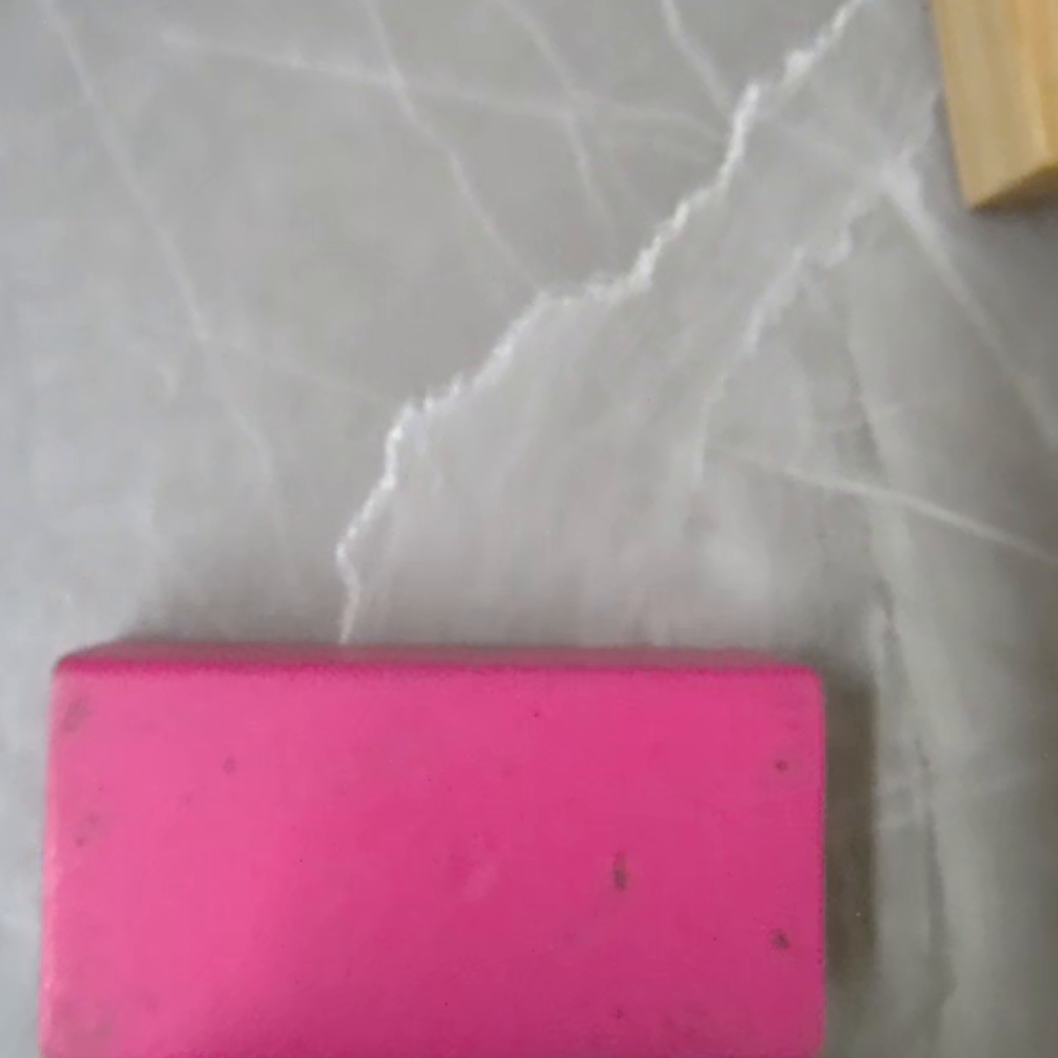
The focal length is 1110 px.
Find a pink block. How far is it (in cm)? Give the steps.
Location: (420, 857)
Opposite edges: (47, 854), (822, 854)
Span in the image = 822 − 47 = 775 px
Actual span ≈ 5.9 cm
Depth = focal length × actual span / span in the image = 1110 × 5.9 / 775 = 8.5 cm
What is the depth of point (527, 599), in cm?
10.1
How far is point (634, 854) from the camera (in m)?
0.085
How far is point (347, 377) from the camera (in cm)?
10.1
